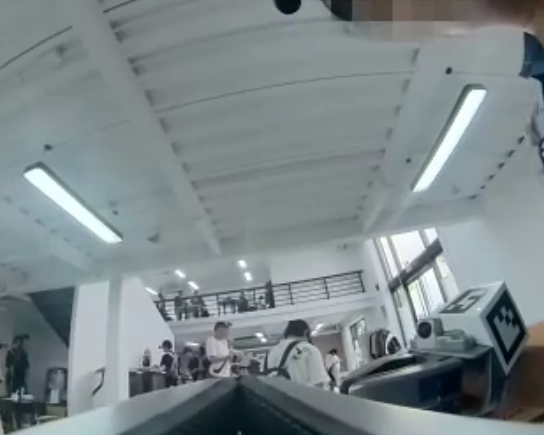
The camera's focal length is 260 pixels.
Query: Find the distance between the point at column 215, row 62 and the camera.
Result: Approximately 1.47 metres
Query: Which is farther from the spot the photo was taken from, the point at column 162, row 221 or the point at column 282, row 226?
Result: The point at column 282, row 226
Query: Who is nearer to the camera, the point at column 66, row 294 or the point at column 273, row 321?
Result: The point at column 66, row 294
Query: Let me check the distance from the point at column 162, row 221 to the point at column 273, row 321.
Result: Approximately 3.82 metres
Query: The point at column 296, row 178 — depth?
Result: Approximately 2.59 metres
